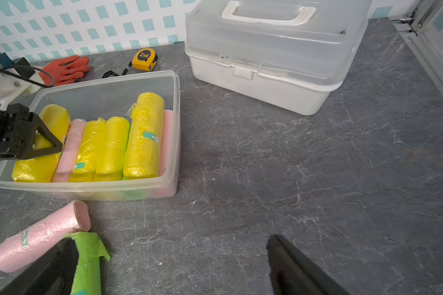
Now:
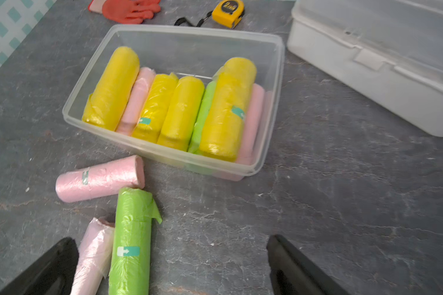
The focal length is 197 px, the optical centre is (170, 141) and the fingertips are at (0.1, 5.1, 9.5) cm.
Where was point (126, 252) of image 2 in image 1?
out of view
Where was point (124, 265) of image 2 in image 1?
out of view
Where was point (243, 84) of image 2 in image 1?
[151, 113]
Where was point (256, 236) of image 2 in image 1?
[197, 241]
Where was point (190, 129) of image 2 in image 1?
[121, 161]
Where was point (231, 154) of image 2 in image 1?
[148, 171]
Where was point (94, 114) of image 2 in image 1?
[21, 171]
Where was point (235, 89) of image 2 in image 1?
[144, 118]
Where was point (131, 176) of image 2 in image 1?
[71, 221]
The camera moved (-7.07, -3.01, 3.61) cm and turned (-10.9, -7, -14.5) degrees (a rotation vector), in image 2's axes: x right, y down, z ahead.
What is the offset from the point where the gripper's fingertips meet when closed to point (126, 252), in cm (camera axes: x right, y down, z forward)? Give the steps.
Match in image 1: out of view, so can't triangulate
Depth ≈ 25.1 cm
Right of the camera ≈ -5.6 cm
Down from the camera ≈ 13.2 cm
From the fingertips = (right, down, depth) - fingertips = (-5.6, 13.2, 25.1) - (0.1, 5.1, 9.5) = (-5.7, 8.1, 15.6) cm
Between the fingers? no
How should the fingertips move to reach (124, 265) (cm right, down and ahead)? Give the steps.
Match in image 1: out of view, so can't triangulate
Depth ≈ 24.5 cm
Right of the camera ≈ -5.7 cm
Down from the camera ≈ 14.5 cm
From the fingertips = (right, down, depth) - fingertips = (-5.7, 14.5, 24.5) - (0.1, 5.1, 9.5) = (-5.8, 9.4, 15.0) cm
Between the fingers? no
